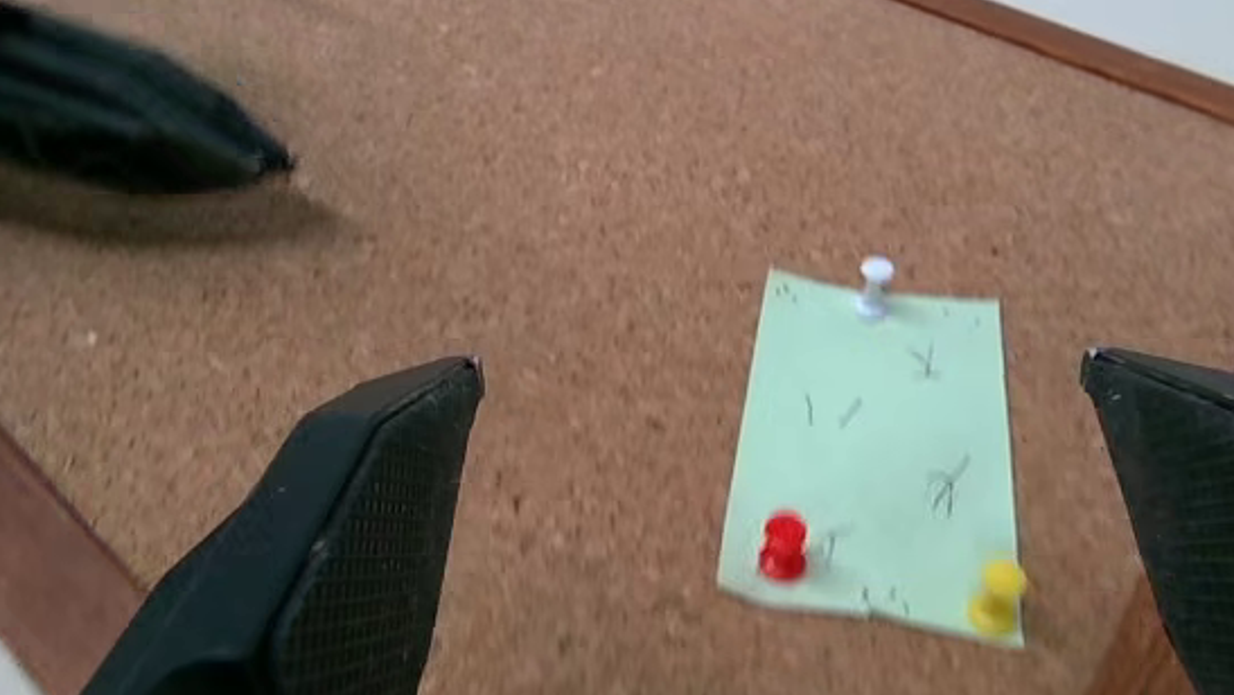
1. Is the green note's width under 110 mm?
yes
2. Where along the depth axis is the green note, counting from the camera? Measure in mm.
roughly 166 mm
